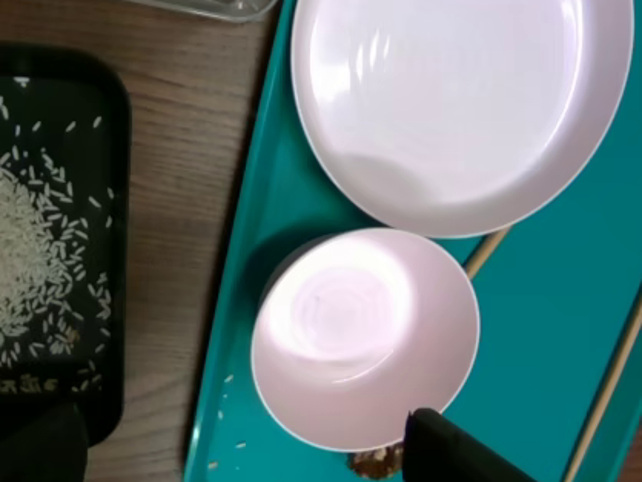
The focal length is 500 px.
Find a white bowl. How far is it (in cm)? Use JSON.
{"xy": [366, 321], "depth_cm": 29.3}
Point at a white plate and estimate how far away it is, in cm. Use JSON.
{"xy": [463, 66], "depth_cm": 26.7}
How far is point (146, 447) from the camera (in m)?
0.294
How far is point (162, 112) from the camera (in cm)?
25.0
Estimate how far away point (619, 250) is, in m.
0.318
